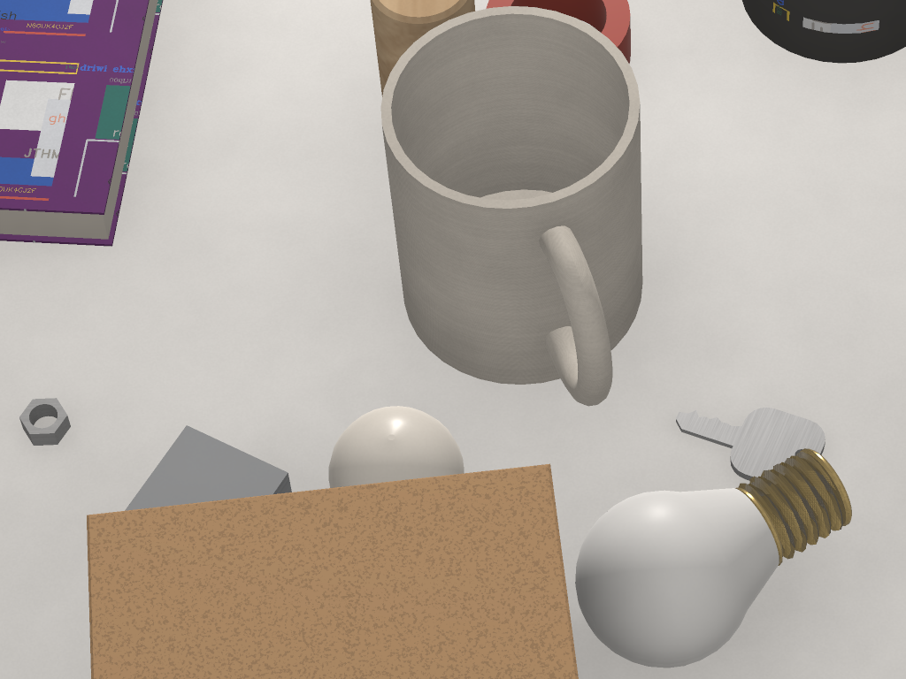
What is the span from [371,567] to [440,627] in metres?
0.026

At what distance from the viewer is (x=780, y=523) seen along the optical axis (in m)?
0.866

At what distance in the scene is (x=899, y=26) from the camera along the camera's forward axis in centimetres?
99.4

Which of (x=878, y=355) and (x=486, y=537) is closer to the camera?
(x=486, y=537)

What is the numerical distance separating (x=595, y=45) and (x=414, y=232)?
0.251ft

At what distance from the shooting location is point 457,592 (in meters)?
0.799

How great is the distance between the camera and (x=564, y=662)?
786 millimetres

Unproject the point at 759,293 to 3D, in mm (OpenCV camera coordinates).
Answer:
(95, -14, 953)

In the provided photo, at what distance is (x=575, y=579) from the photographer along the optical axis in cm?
86.7

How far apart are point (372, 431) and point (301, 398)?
2.38 inches

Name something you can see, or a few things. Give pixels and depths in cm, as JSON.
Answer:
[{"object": "mug", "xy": [517, 141], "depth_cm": 95.5}, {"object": "nut", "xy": [39, 412], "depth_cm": 94.0}]

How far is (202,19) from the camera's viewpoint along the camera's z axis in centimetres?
103.0

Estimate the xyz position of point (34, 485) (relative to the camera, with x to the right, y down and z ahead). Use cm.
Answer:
(-12.6, 4.4, 92.8)

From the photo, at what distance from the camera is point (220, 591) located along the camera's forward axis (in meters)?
0.804

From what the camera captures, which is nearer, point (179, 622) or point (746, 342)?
point (179, 622)

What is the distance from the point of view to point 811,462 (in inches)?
34.56

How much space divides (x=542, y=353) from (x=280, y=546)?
145 mm

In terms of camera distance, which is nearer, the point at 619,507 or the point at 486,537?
the point at 486,537
